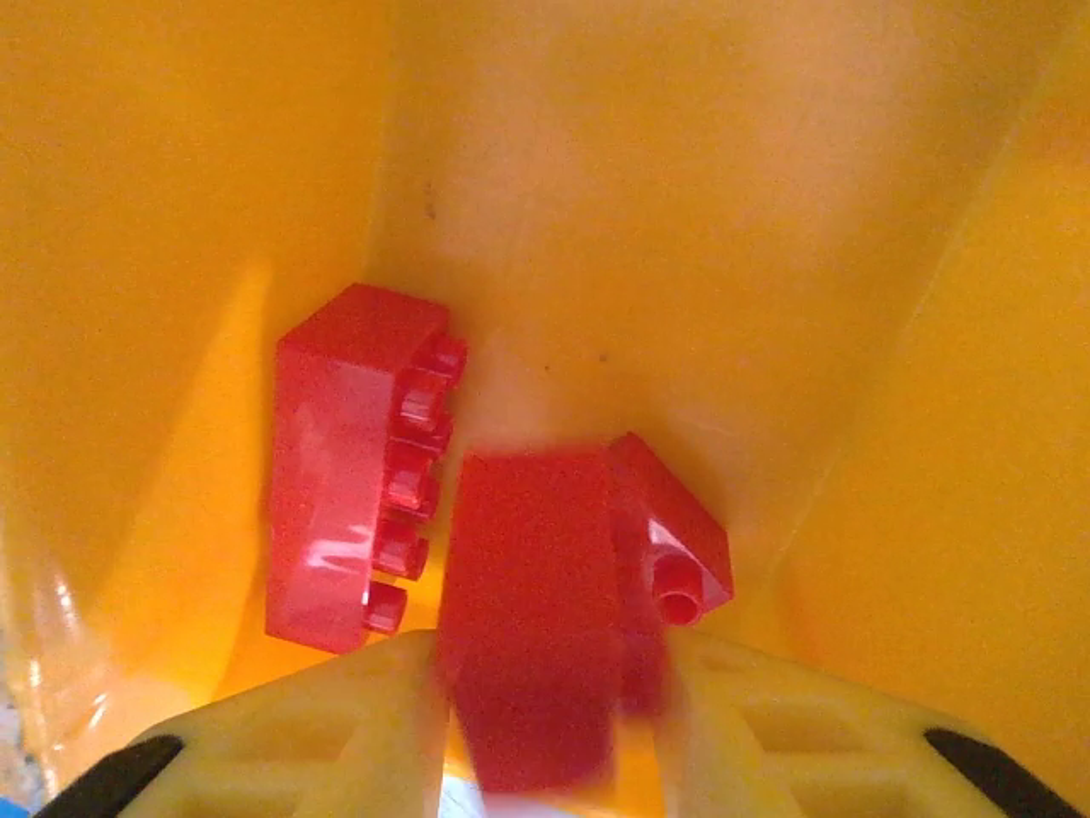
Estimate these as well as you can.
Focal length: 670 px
### To put a marker next to the small red brick @ [682, 535] on the side nearest the long red brick @ [349, 479], should it go on the left or right of the small red brick @ [682, 535] in the photo?
Left

### Once the picture is given a quarter turn to the left, is the small red brick @ [682, 535] positioned higher or lower than the long red brick @ [349, 479]?
Higher

### In a camera coordinate system whose z axis points into the scene, would the small red brick @ [682, 535] sit at a lower z than the blurred red brick @ [528, 633]?
No

